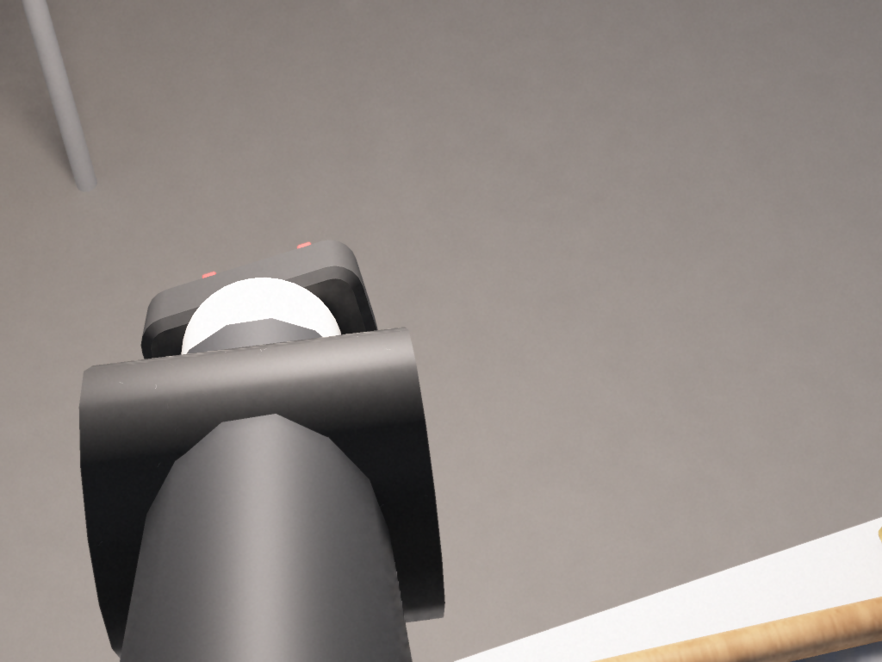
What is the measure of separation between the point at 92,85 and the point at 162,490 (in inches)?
76.69

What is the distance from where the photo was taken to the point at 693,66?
233.6 centimetres

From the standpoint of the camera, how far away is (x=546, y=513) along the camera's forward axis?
192.1 cm

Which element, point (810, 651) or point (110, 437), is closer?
point (110, 437)

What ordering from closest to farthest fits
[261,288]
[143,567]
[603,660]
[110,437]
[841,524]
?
[143,567], [110,437], [261,288], [603,660], [841,524]

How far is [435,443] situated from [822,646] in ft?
3.464

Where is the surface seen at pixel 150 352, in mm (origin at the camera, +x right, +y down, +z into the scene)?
(-115, 9, 647)

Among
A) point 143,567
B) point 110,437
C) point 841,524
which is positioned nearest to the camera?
point 143,567

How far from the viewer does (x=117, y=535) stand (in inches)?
18.54

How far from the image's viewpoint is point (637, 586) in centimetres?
186.5

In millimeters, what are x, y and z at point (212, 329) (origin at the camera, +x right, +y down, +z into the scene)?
(-83, 0, 594)

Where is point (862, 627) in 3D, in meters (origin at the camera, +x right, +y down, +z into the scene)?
(0.245, 0.172, 0.951)

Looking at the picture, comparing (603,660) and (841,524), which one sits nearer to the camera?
(603,660)

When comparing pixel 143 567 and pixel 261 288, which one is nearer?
pixel 143 567

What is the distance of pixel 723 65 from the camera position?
2.337 m

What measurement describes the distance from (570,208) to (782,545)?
21.75 inches

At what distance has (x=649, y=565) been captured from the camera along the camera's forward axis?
1881mm

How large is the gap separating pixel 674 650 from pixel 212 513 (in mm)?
577

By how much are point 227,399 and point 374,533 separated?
2.97 inches

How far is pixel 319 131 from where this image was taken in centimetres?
227.3

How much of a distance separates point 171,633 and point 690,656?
2.043 ft

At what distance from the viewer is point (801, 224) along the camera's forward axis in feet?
7.110

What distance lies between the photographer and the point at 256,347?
1.693 ft
